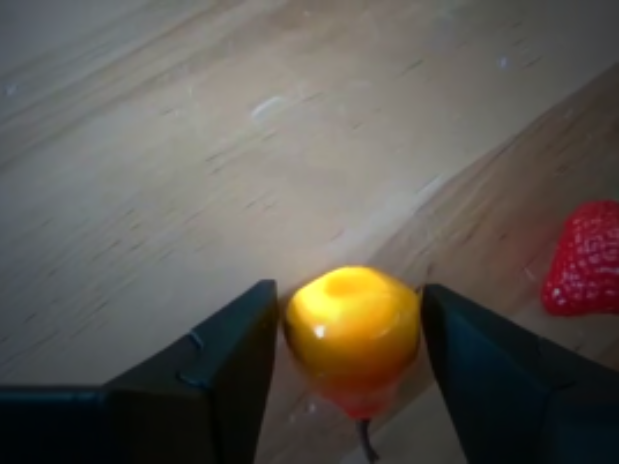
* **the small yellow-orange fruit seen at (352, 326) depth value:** 8.7 centimetres
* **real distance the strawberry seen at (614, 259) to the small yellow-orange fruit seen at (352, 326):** 7.1 centimetres
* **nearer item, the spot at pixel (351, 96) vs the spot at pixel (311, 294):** the spot at pixel (311, 294)
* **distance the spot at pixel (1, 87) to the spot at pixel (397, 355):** 11.1 centimetres
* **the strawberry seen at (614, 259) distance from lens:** 10.4 centimetres
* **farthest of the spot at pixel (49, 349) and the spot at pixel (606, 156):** the spot at pixel (606, 156)
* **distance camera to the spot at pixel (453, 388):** 8.6 centimetres
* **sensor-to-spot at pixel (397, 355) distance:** 8.9 centimetres
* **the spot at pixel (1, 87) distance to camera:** 9.9 centimetres
